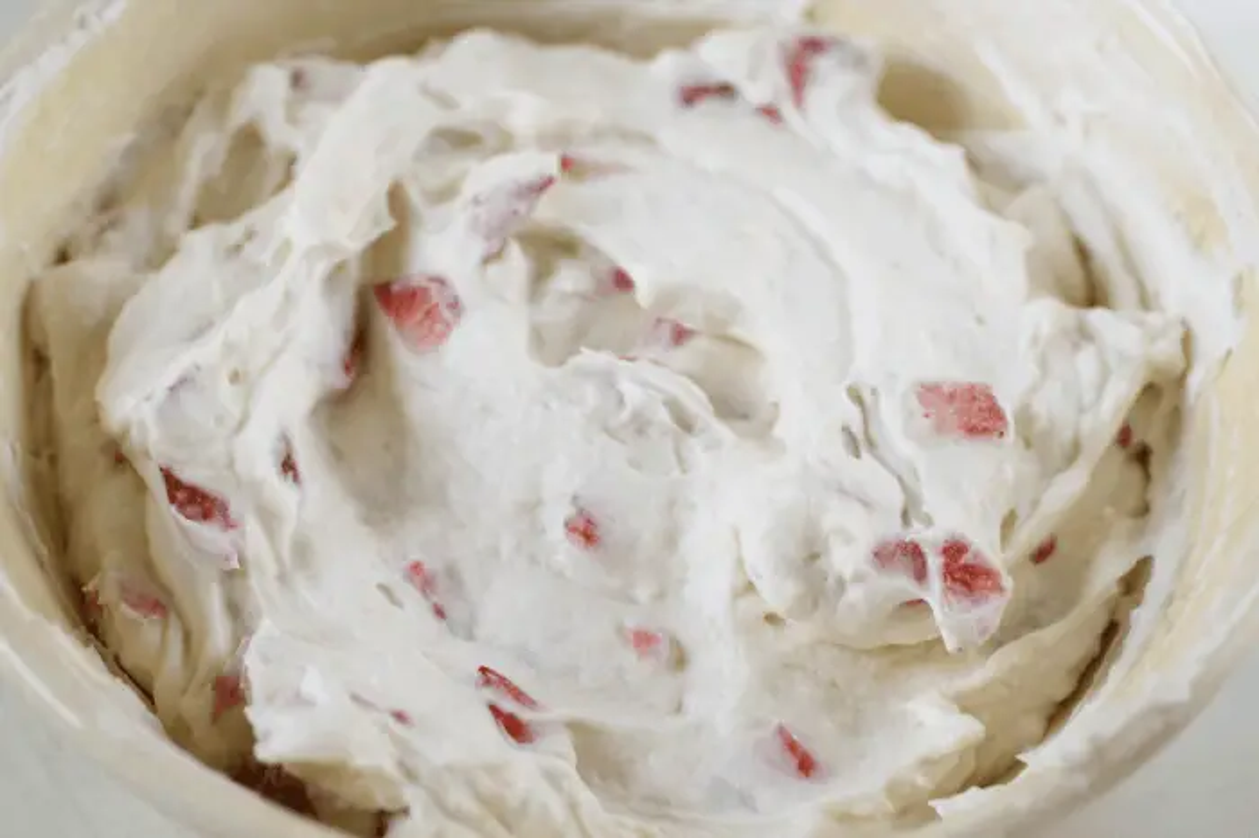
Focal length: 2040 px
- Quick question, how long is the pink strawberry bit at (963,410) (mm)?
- 14 mm.
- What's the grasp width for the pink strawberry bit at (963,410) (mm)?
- 8 mm.
